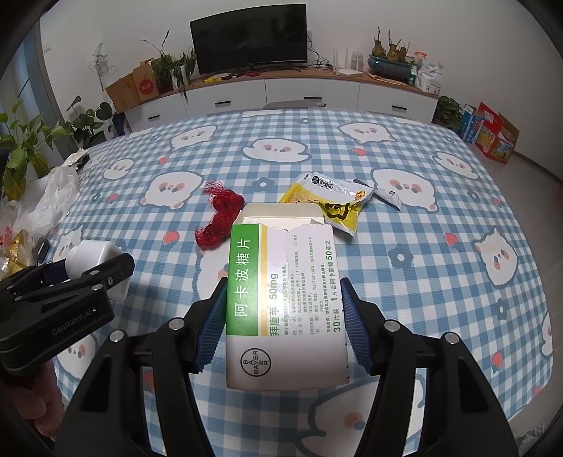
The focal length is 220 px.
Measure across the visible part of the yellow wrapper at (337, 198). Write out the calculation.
Physical size ≈ 8.6 cm
Endpoints: (296, 178), (361, 209)
Size in pixels = √((361 - 296)² + (209 - 178)²) = 72 px
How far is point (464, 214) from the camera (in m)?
0.235
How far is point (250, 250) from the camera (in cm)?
11.7
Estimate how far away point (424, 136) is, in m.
0.362
